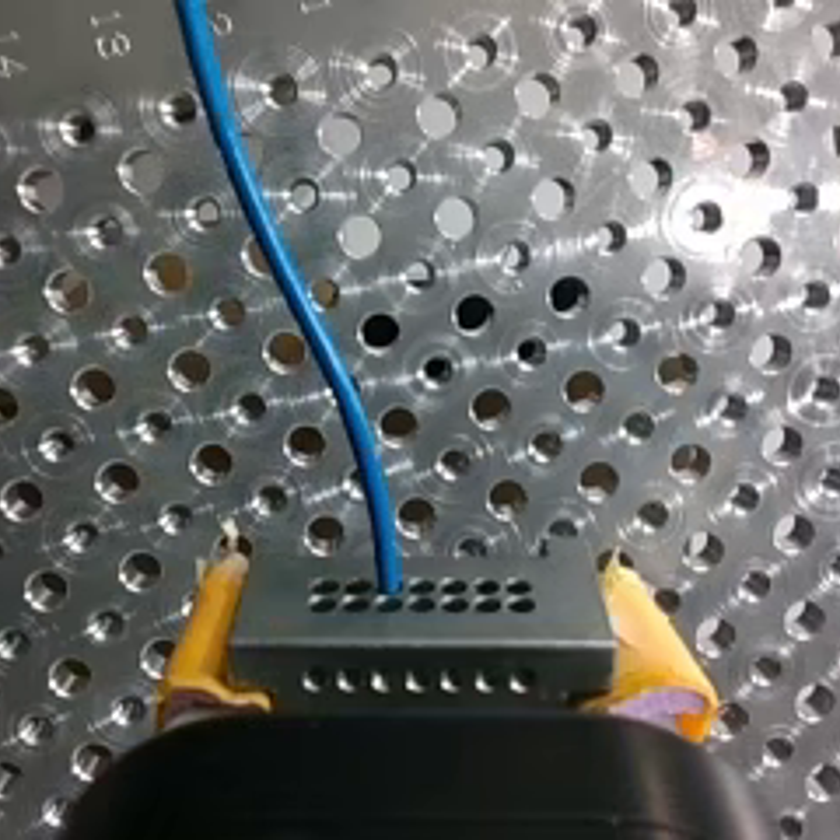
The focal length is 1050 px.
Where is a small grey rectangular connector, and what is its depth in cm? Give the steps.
Position in the image: (491, 635)
Opposite edges: (232, 636), (610, 629)
Apparent size = √((610 - 232)² + (636 - 629)²) = 378 px
Actual size ≈ 4.1 cm
Distance = focal length · actual size / apparent size = 1050 · 4.1 / 378 = 11.4 cm
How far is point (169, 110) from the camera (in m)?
0.207
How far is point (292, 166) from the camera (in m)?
0.210
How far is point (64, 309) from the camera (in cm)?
21.4
